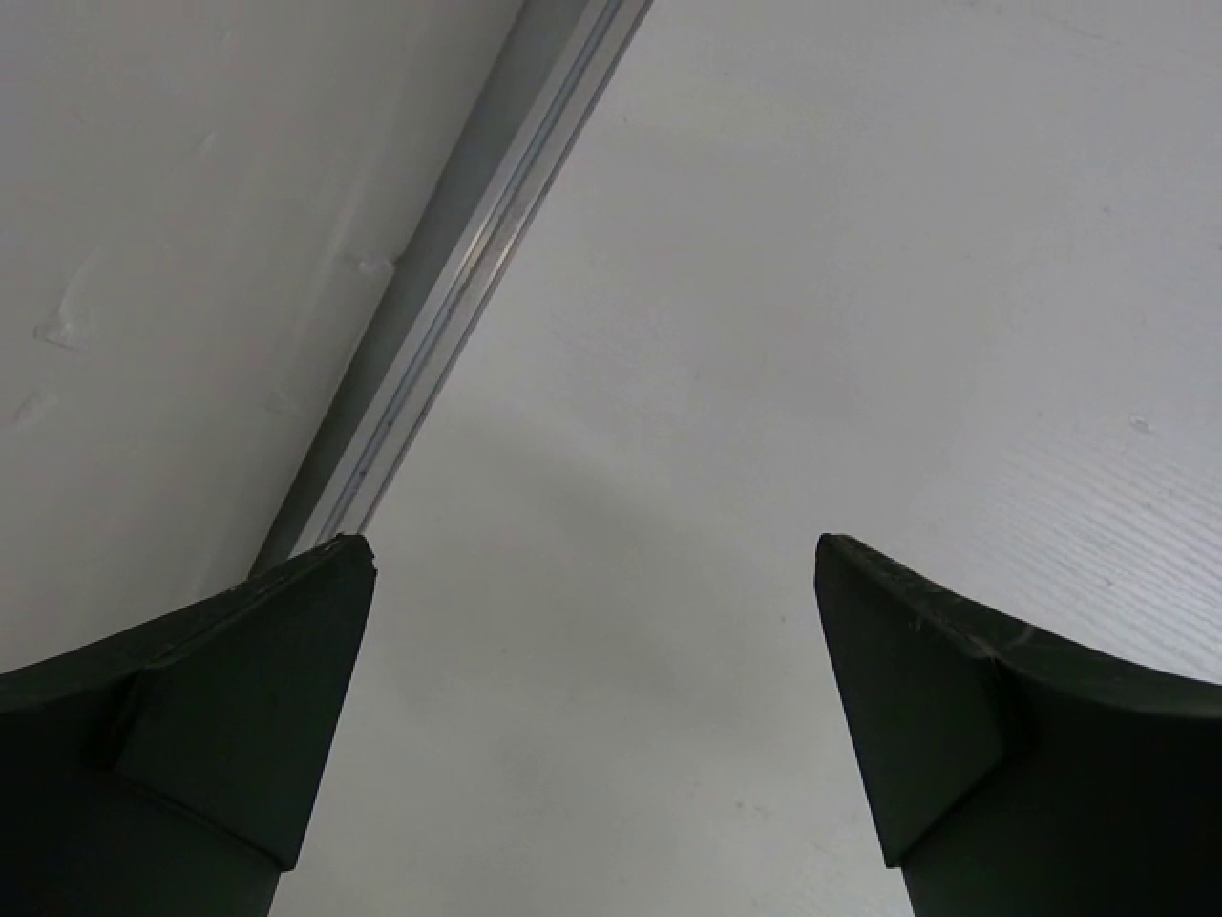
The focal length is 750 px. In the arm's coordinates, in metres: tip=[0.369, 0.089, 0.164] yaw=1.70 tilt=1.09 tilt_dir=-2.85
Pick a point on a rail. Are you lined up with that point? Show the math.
Rail: pixel (459, 285)
Spot straight below the gripper: (714, 574)
Gap right in the picture ≈ -0.128 m
Gap up in the picture ≈ 0.146 m
Picture right, in the arm's axes = (cos(yaw), sin(yaw)) = (cos(1.70), sin(1.70)) = (-0.129, 0.992)
Picture up, in the arm's axes = (-sin(yaw), cos(yaw)) = (-0.992, -0.129)
Move = gap right × picture right + gap up × picture up = -0.128 × (-0.129, 0.992) + 0.146 × (-0.992, -0.129) = (-0.128, -0.146) m
Target = tip + move = (0.369, 0.089) + (-0.128, -0.146) = (0.241, -0.057) m
Distance to move = √((-0.128)² + (-0.146)²) = 0.194 m
Lined up (within 0.02 m)? 0.194 ≥ 0.02, so no
